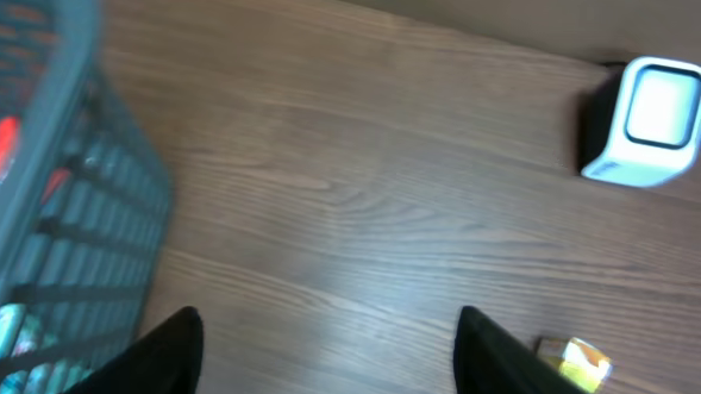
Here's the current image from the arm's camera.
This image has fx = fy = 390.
Compared with the fingertips, the basket near (56, 271) sits off to the side by 156 millimetres to the left.
Moving straight along its axis, the tool tip reaches the level of the basket near (56, 271) after 111 millimetres.
